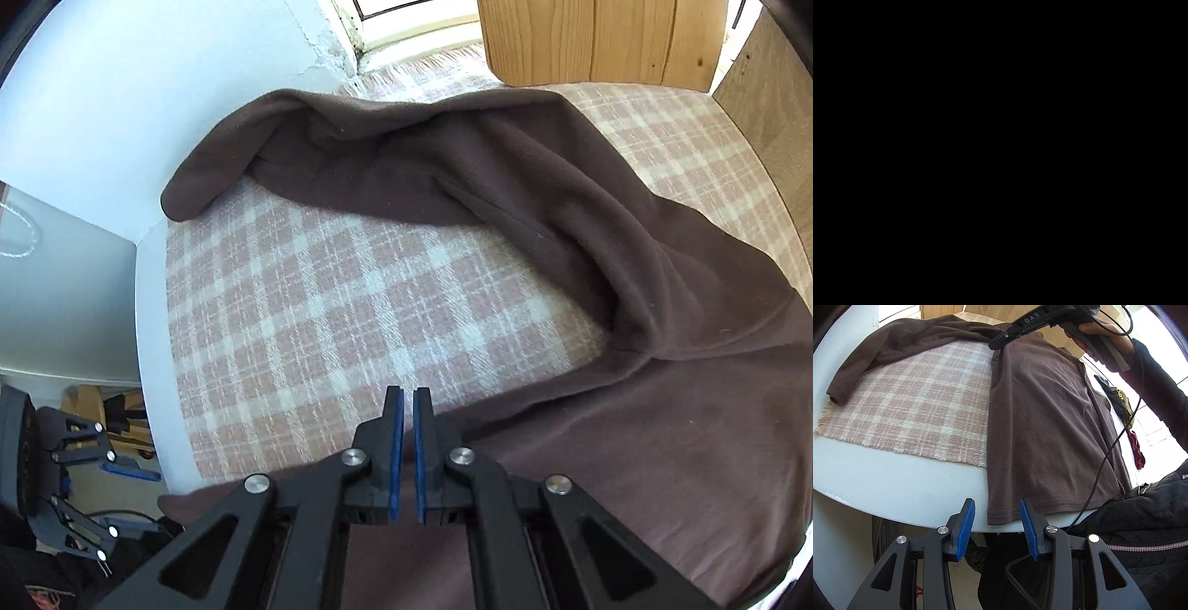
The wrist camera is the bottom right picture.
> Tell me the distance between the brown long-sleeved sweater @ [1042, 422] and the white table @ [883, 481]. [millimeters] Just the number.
205
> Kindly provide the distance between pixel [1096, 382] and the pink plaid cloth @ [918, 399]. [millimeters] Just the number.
650
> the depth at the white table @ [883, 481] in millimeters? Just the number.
103
